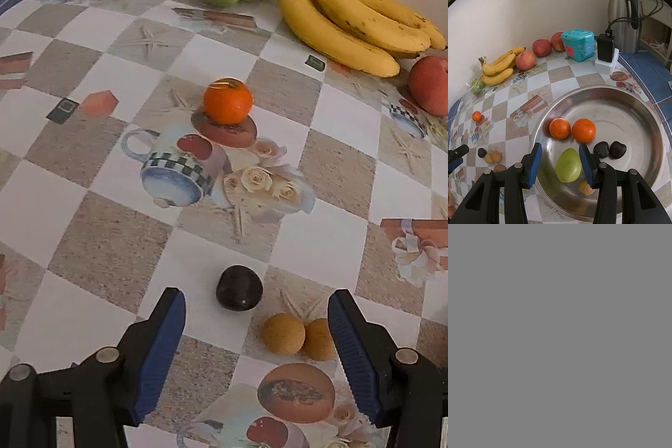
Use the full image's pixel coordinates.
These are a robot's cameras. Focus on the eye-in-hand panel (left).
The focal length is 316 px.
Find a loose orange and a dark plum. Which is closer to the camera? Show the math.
Loose orange: pixel (228, 100), depth ≈ 21.9 cm
Dark plum: pixel (239, 287), depth ≈ 17.6 cm
Comparison: 17.6 < 21.9
Closer to the camera: dark plum
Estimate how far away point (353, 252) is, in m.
0.23
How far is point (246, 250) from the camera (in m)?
0.21
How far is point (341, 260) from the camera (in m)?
0.22
